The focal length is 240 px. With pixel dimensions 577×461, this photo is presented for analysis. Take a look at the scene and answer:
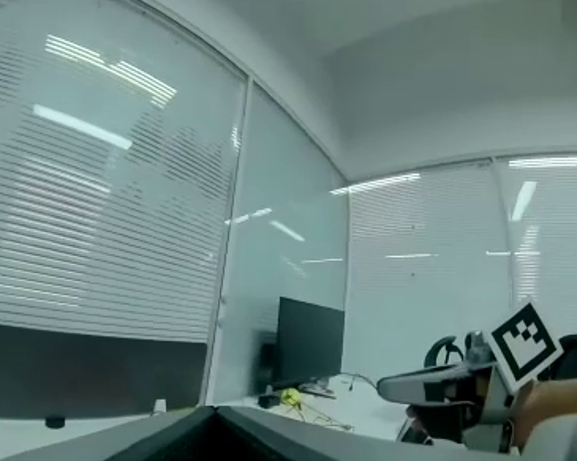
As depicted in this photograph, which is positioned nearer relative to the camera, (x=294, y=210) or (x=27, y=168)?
(x=27, y=168)

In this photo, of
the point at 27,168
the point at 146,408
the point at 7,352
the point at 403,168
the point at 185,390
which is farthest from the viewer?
the point at 403,168

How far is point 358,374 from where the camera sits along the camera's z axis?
1.548 meters

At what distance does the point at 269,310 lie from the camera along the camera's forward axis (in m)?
1.072

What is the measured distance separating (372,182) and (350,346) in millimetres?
1301

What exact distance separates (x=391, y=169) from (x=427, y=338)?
1.272 metres

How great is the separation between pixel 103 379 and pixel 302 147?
160.2 cm

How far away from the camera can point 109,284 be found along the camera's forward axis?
1.658 feet

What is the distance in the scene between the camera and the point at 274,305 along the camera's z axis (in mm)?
1107

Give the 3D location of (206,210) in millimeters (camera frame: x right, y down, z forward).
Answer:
(-292, -80, 851)

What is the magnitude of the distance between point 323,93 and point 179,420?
245.6cm

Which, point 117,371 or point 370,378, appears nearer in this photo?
point 117,371

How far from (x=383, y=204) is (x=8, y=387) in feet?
7.462

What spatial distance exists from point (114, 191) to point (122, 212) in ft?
0.215

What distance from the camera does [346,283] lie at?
1.880m

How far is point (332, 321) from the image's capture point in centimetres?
123.0

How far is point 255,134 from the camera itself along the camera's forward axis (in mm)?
1198

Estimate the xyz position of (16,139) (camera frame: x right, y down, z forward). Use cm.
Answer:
(-63.7, -29.3, 35.8)

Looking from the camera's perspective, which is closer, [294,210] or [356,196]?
[294,210]

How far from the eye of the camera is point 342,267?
1.858 meters

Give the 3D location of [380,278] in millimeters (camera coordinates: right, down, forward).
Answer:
(679, 326, 1784)

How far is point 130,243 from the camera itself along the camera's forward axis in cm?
58.4

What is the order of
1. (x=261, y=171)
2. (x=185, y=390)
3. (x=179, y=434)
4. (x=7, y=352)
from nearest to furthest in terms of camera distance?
(x=179, y=434) → (x=7, y=352) → (x=185, y=390) → (x=261, y=171)
